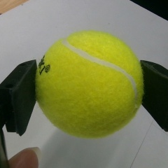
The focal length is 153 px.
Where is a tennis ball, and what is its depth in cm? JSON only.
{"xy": [88, 84], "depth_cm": 8.0}
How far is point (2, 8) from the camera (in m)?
0.310
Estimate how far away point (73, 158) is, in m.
0.166
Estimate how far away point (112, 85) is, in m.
0.081
